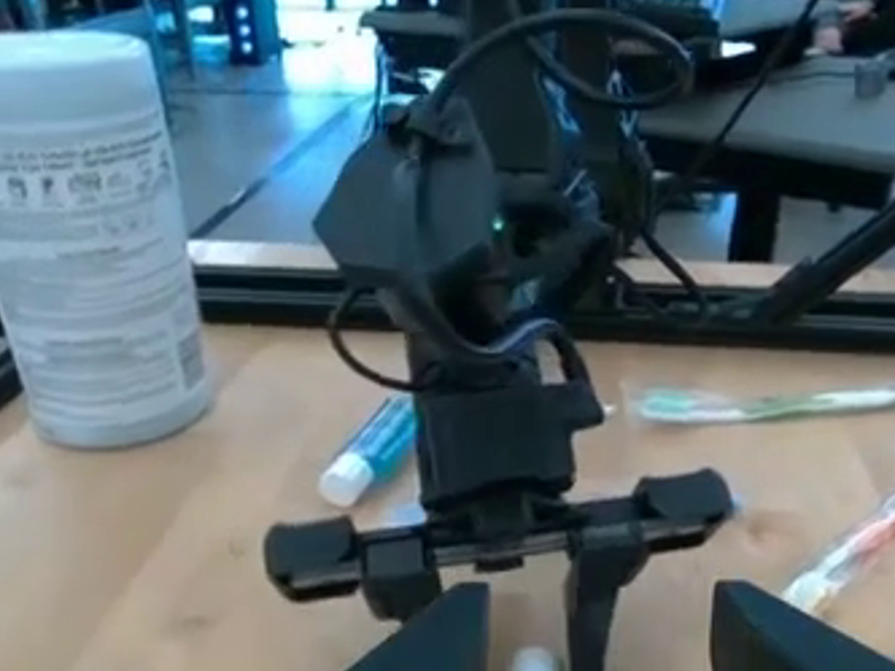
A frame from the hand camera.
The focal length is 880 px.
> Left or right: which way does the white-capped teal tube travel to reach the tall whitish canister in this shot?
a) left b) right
a)
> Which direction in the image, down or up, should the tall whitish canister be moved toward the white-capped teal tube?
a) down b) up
a)
